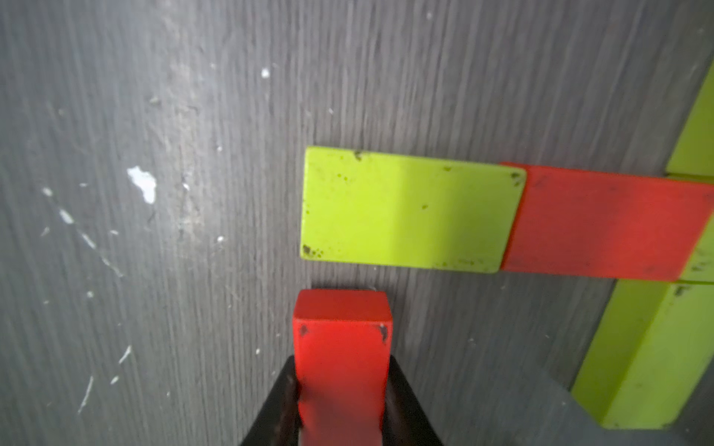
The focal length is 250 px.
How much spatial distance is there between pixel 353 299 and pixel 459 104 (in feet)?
0.214

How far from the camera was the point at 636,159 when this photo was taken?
82 mm

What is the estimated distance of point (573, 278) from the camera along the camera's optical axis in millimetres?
92

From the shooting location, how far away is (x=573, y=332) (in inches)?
3.84

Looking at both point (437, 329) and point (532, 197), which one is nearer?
point (532, 197)

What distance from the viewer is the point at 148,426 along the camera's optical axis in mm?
108

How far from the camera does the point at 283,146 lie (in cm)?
7.8

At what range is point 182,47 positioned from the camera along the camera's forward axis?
2.79 inches

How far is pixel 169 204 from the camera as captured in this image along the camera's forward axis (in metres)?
0.083

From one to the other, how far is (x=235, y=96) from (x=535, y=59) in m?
0.089

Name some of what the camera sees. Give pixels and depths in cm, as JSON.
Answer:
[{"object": "lime green block", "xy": [410, 210], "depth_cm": 6.8}, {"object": "red block", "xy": [342, 327], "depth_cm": 7.1}]

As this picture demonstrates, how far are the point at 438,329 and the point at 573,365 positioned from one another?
6.0 centimetres

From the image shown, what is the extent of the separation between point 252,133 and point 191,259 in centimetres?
4.6

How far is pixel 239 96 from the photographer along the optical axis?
2.93 inches

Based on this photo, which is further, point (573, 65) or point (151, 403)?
point (151, 403)

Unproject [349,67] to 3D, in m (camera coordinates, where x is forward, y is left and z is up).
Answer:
(0.073, -0.002, 0.043)

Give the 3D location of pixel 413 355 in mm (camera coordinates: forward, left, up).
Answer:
(100, -28, -49)
